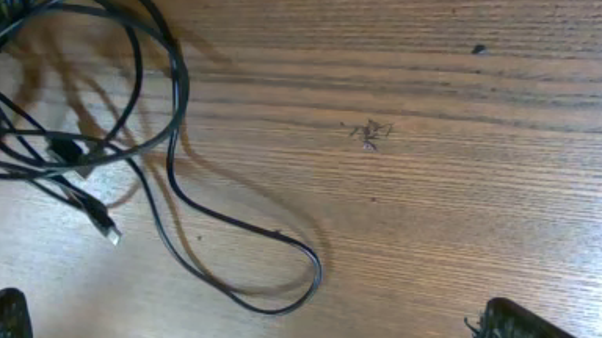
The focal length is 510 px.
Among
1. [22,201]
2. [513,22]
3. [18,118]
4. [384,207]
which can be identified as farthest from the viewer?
[22,201]

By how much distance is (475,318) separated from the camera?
0.26m

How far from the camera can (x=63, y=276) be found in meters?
0.36

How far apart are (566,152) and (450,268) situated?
7.7cm

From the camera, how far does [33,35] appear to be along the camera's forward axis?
0.876 feet

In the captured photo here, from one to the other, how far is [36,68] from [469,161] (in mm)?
236

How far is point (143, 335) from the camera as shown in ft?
1.18

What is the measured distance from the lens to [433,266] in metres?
0.25

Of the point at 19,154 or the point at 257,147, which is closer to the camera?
the point at 257,147

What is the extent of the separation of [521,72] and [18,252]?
35.5 centimetres

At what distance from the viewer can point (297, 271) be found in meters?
0.28

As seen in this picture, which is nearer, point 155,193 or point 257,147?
point 257,147

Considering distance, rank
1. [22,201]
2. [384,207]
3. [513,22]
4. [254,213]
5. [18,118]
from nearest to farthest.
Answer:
[513,22]
[384,207]
[254,213]
[18,118]
[22,201]

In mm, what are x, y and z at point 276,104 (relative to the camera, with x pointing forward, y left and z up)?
(240, 12, 31)

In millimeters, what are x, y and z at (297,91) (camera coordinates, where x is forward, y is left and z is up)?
(233, 2, 36)

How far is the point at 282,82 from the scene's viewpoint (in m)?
0.23

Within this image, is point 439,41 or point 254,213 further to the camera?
point 254,213

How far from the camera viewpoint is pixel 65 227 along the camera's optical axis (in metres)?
0.34

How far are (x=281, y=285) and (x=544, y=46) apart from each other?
181 mm

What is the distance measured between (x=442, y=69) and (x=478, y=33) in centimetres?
1.9

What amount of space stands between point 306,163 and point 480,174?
3.07 inches

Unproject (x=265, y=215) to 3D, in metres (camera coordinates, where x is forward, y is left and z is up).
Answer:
(0.273, 0.019, -0.024)

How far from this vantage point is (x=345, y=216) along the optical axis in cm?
25.7
